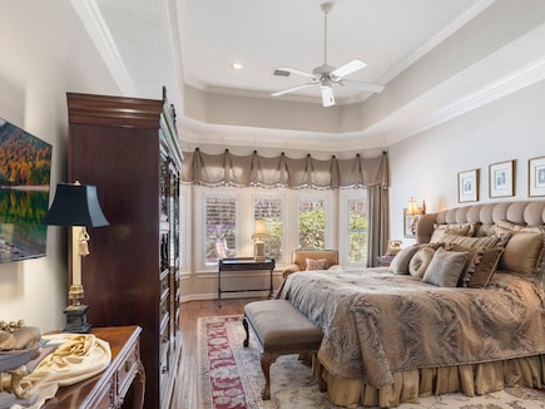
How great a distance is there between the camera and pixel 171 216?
3.09 metres

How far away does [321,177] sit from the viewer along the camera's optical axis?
261 inches

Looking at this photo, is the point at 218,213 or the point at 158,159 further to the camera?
the point at 218,213

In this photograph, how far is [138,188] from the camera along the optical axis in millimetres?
2312

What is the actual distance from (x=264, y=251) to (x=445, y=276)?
3.72m

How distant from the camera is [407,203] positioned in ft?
18.9

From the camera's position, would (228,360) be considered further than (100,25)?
Yes

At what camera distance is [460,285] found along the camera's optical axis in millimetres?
3043

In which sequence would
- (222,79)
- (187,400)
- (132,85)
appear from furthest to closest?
(222,79) → (132,85) → (187,400)

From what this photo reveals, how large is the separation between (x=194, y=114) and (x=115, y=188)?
3605mm

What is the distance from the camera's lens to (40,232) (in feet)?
6.11

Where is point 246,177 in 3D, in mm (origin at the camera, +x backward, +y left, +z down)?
(-6358, 429, -440)

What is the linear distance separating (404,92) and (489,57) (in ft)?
4.84

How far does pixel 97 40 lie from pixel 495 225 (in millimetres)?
4000

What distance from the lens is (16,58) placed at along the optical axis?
1.82 m

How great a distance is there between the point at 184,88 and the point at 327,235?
342 cm

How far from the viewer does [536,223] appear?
10.9 feet

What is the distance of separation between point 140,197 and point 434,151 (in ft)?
14.1

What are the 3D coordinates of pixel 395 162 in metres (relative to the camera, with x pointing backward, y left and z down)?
(-6.20, -2.10, -0.70)

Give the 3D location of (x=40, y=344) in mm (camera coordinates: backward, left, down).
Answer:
(-1178, 721, 440)

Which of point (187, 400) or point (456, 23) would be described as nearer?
point (187, 400)

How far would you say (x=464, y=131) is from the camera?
4.59 m

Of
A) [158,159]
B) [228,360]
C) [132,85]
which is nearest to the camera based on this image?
[158,159]
